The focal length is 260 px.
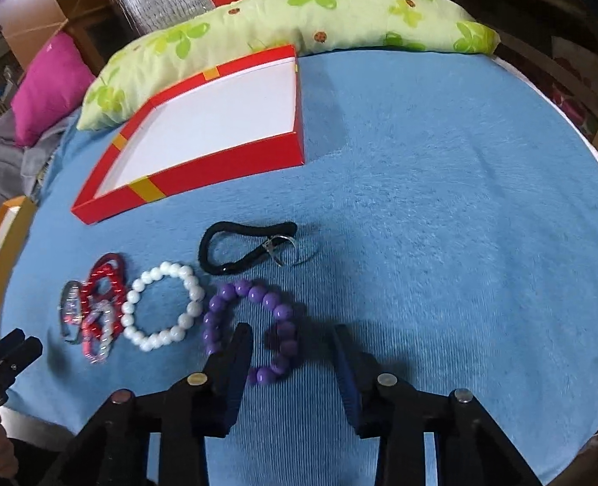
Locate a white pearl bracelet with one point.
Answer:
(163, 304)

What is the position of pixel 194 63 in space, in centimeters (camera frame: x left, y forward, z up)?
(16.9, 33.4, 30.6)

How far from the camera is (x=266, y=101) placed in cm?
25.6

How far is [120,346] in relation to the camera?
5.68 inches

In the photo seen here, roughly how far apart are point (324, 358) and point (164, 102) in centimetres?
46.3

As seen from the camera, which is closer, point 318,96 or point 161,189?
point 161,189

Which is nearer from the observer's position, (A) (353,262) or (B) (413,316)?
(B) (413,316)

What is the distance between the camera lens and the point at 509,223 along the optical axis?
12.8 cm

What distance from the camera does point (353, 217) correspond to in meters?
0.155

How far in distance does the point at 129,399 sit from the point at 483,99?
369 mm

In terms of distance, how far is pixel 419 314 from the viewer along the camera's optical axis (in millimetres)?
117

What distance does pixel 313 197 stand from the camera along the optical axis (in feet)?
0.557

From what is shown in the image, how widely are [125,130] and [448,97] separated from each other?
0.430 m

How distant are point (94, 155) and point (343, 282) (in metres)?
0.530

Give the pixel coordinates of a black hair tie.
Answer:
(241, 241)

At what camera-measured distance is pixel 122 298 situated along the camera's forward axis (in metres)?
0.155

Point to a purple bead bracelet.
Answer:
(252, 330)

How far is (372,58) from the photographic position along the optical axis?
296mm

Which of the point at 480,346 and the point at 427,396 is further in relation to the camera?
the point at 480,346

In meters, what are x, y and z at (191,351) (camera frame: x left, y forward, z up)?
(0.062, 0.133, -0.062)
